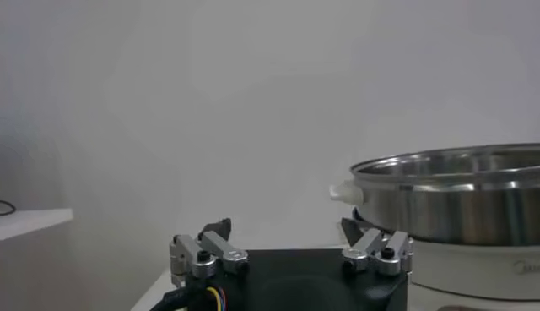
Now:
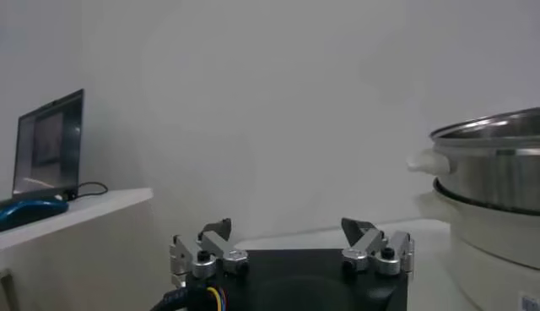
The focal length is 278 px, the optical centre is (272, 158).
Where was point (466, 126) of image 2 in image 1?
[379, 162]
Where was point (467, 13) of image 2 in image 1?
[385, 67]
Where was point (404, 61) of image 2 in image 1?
[335, 100]
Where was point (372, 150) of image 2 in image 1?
[305, 178]
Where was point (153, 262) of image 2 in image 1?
[65, 293]
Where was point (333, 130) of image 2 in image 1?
[270, 157]
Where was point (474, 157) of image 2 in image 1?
[382, 190]
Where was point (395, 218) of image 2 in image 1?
[323, 243]
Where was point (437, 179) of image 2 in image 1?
[356, 208]
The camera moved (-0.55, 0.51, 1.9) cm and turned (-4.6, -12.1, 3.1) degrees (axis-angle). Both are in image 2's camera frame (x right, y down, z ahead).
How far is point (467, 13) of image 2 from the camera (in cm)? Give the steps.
In image 1: (385, 67)
Lens distortion: small
With the camera's turn undone = (385, 67) rotated by (4.6, 12.1, -3.1) degrees = (460, 20)
Disparity in x = 460 - 467 = -7 px, too small to triangulate
Depth ≈ 56.0 cm
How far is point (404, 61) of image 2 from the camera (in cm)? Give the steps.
In image 1: (335, 100)
Lens distortion: small
With the camera's turn undone = (335, 100) rotated by (4.6, 12.1, -3.1) degrees = (399, 66)
Disparity in x = 399 - 404 = -5 px, too small to triangulate
Depth ≈ 60.0 cm
